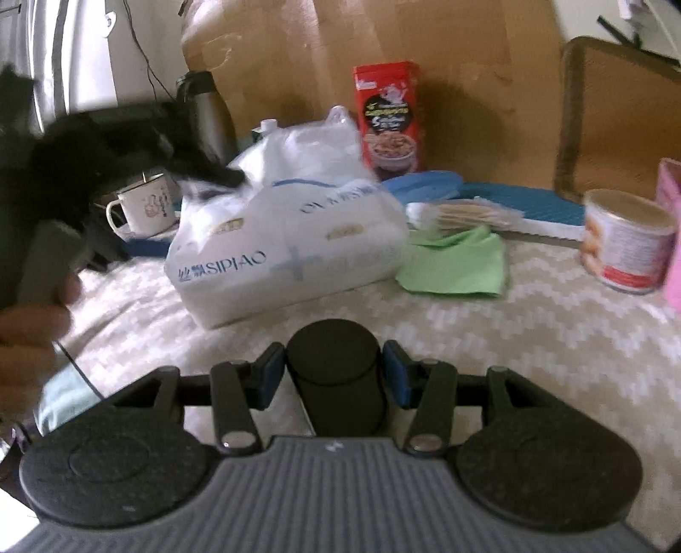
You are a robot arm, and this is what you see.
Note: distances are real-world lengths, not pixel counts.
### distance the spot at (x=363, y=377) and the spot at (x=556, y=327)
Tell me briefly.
0.120 m or so.

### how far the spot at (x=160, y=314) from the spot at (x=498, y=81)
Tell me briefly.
~0.521 m

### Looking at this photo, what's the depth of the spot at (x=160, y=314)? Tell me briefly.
Depth: 0.220 m.

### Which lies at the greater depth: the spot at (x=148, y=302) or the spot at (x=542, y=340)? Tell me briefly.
The spot at (x=148, y=302), it's more distant.

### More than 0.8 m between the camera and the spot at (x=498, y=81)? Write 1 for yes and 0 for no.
0

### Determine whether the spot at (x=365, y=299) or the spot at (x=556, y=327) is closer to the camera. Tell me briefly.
The spot at (x=556, y=327) is closer to the camera.

